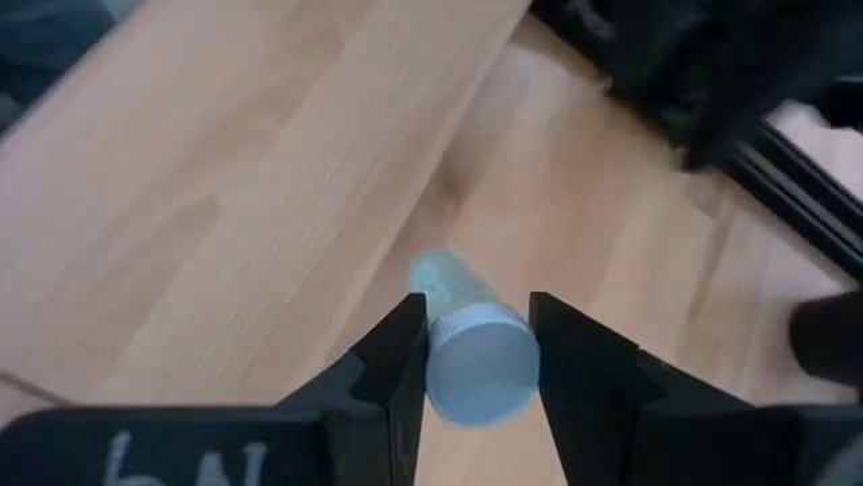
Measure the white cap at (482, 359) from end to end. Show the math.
True size ≈ 2.7 cm
Endpoints: (482, 303), (482, 425)
Size in the image = 425 - 303 = 122 px
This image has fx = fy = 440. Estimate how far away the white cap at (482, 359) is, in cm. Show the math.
Distance from the camera = focal length · true size / size in the image = 440 · 2.7 / 122 = 9.7 cm
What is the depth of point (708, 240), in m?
0.434
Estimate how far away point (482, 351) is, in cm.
9.0
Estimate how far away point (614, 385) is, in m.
0.063
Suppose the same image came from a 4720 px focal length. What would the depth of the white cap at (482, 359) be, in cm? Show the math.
Distance from the camera = focal length · true size / size in the image = 4720 · 2.7 / 122 = 104.5 cm
